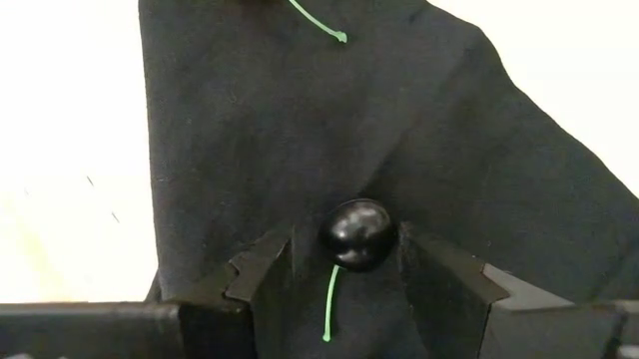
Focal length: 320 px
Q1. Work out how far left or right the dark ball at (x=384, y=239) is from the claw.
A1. Right: 1.1 centimetres.

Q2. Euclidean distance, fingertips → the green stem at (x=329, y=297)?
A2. 2.7 centimetres.

